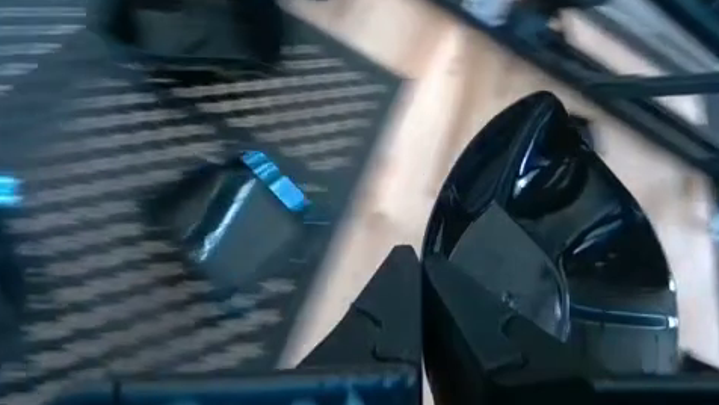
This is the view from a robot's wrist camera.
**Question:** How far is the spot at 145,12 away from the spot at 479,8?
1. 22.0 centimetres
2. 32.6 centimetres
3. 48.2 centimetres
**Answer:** 3. 48.2 centimetres

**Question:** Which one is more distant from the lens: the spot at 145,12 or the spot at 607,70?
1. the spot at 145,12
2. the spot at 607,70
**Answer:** 2. the spot at 607,70

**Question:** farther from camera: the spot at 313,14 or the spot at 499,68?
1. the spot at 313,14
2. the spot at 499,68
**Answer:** 2. the spot at 499,68

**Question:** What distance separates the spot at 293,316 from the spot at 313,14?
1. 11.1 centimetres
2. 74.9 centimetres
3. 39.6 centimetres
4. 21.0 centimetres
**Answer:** 3. 39.6 centimetres

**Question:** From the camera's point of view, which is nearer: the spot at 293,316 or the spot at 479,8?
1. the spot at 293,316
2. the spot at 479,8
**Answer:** 1. the spot at 293,316

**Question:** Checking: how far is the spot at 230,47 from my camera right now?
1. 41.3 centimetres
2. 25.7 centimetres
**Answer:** 2. 25.7 centimetres

